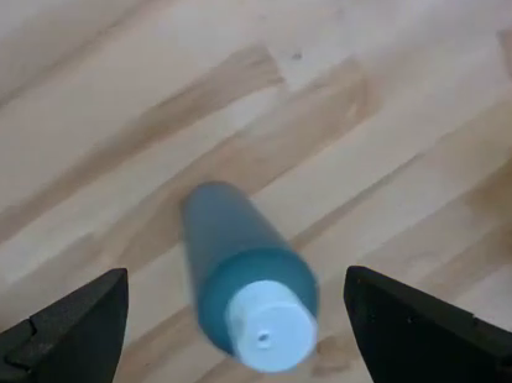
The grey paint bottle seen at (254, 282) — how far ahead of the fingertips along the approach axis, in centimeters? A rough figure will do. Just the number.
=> 3
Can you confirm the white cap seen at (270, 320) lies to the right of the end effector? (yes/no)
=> Yes.
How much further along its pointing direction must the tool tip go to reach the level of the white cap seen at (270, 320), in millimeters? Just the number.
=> 18
